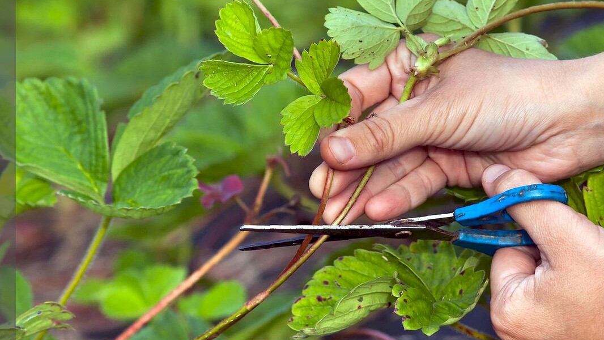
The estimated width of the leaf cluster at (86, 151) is 0.10m.
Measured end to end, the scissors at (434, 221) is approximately 0.17m.
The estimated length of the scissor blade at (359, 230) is 0.11m.
